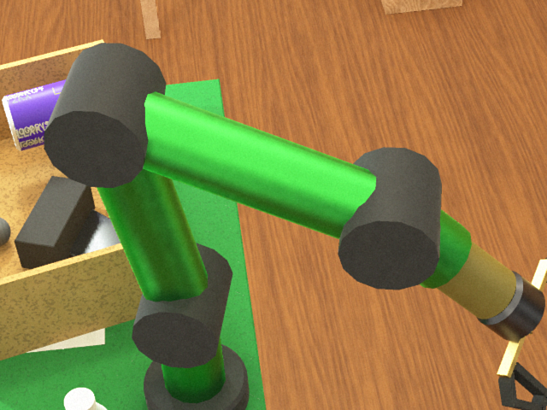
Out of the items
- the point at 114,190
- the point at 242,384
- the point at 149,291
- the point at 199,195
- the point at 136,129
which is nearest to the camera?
the point at 136,129

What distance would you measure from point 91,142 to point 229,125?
11.9 centimetres

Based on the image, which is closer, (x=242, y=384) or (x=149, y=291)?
(x=149, y=291)

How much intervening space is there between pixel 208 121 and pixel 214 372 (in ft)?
1.103

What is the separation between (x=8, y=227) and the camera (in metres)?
1.446

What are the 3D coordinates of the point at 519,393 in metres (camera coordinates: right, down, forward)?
(0.508, 0.389, 2.361)

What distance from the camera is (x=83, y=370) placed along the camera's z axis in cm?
131.1

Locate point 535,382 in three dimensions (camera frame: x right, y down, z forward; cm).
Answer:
(25.1, 17.0, 109.3)

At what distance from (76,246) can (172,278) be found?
37.8 centimetres

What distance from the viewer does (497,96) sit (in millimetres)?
3059

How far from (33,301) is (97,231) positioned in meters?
0.193

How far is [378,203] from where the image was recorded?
0.976 metres

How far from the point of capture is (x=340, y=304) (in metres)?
2.559

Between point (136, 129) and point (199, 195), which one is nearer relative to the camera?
point (136, 129)

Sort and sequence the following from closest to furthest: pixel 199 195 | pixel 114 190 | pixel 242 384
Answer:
pixel 114 190, pixel 242 384, pixel 199 195

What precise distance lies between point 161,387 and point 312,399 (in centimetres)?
116.8

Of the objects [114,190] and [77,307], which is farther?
[77,307]

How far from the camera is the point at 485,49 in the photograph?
321.1 centimetres

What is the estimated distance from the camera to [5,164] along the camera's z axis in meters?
1.572

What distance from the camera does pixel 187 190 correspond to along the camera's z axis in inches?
59.83

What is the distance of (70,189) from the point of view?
1455mm

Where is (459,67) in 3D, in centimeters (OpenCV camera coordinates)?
(51.4, -38.2, 316.1)

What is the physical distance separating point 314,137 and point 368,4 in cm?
62.1
